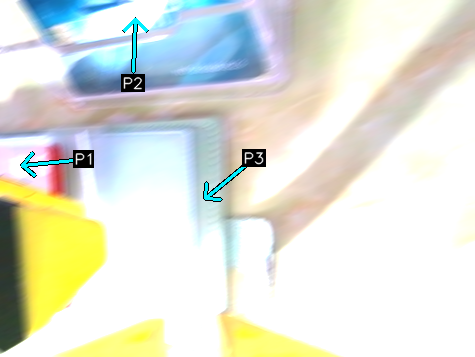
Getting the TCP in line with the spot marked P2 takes 2.0 centimeters to the left and 7.2 centimeters up.
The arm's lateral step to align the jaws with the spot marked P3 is 0.7 centimeters to the right.
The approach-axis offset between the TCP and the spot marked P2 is 7.6 centimeters.
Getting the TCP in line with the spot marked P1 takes 8.6 centimeters to the left and 0.3 centimeters up.
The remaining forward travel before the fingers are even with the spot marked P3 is 6.7 centimeters.
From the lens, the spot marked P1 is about 19.1 centimeters away.
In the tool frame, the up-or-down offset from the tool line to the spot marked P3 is 0.5 centimeters up.
